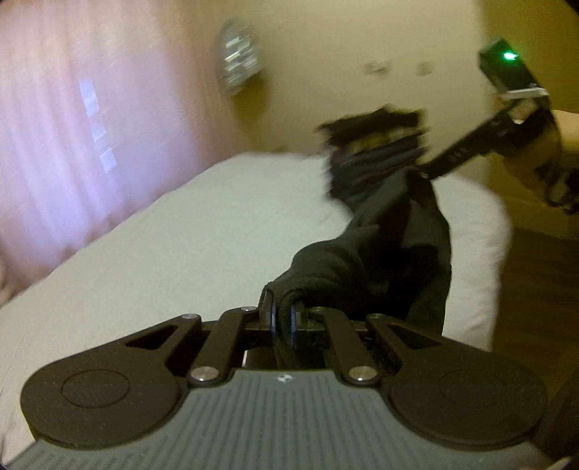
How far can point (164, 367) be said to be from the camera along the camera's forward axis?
0.060 m

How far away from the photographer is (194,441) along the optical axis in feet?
0.127

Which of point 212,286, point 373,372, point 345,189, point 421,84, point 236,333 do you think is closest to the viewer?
point 373,372

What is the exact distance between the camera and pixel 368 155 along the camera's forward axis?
0.926 meters

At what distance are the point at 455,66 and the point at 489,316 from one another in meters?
1.652

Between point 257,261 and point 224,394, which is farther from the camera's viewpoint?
point 257,261

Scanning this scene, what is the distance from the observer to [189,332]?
0.082 meters

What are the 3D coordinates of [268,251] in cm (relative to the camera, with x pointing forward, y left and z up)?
(76.0, 5.7, -4.1)

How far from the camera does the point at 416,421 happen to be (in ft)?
0.138

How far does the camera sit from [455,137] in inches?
59.21

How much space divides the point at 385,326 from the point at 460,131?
193.3 cm

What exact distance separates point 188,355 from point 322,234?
28.79 inches

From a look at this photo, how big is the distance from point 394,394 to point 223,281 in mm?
663

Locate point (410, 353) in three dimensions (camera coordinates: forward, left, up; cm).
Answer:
(6.7, -3.5, -3.3)

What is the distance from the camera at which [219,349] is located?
0.073 m

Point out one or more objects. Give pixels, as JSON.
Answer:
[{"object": "bed", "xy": [181, 235]}, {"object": "black garment", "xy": [380, 250]}]

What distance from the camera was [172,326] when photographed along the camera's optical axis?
86 millimetres

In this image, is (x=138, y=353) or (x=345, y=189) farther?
(x=345, y=189)
